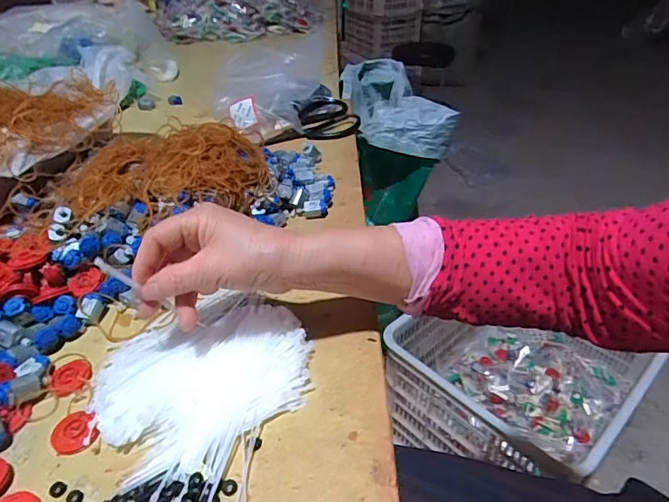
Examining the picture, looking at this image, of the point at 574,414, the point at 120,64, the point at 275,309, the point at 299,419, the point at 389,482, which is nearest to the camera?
the point at 389,482

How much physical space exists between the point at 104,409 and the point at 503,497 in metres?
0.379

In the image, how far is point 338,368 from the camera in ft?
1.225

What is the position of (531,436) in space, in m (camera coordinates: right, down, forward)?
(0.419, 0.395, 1.000)

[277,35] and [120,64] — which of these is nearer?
[120,64]

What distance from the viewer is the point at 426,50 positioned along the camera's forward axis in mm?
2142

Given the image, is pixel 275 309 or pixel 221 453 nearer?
pixel 221 453

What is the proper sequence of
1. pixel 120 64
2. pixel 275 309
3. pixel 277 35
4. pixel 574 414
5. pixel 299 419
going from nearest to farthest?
pixel 299 419, pixel 275 309, pixel 120 64, pixel 574 414, pixel 277 35

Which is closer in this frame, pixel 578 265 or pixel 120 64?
pixel 578 265

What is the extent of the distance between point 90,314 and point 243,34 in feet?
3.702

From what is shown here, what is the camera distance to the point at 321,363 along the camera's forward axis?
38.0 centimetres

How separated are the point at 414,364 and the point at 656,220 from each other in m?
0.640

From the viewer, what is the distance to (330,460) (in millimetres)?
315

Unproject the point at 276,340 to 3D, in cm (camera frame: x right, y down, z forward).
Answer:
(-4.7, 7.2, 37.5)

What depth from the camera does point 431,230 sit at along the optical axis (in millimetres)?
355

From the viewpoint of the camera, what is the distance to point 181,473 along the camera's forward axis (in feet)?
0.988

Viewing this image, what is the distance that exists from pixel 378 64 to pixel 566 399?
87.5 centimetres

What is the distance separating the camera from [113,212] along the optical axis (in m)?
0.465

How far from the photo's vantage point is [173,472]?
11.86 inches

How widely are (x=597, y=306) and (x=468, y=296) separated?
8.9 centimetres

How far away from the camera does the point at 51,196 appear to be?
529 millimetres

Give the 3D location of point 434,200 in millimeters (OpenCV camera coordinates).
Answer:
(406, -207, 1889)

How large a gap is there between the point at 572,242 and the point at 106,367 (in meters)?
0.379
